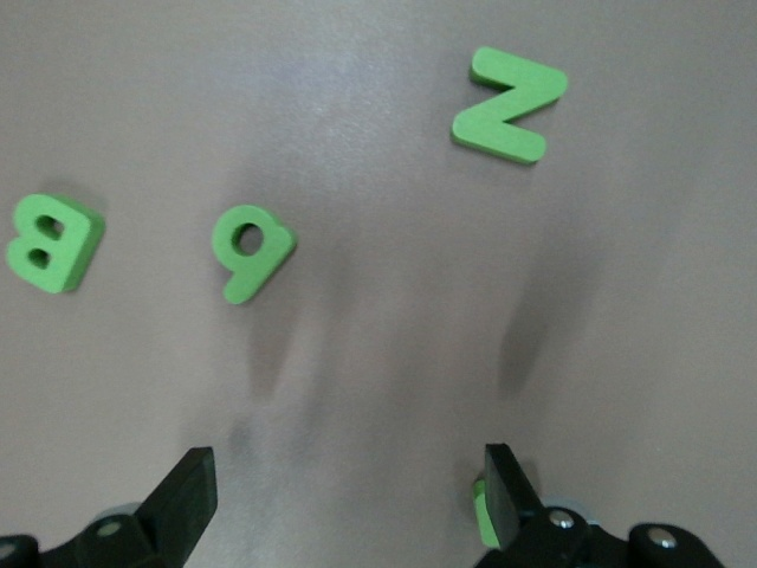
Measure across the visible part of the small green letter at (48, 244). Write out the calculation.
Actual span ≈ 3.2 cm
Endpoints: (31, 283), (69, 199)
Span in the image = √((69 − 31)² + (283 − 199)²) = 92 px
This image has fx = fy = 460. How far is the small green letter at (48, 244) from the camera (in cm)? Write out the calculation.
Distance = focal length × actual span ÷ span in the image = 460 × 3.2 ÷ 92 = 16.0 cm
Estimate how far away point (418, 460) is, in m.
0.18
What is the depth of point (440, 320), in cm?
16.6
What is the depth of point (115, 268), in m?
0.16
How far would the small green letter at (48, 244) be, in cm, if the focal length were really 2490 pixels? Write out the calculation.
Distance = focal length × actual span ÷ span in the image = 2490 × 3.2 ÷ 92 = 86.6 cm
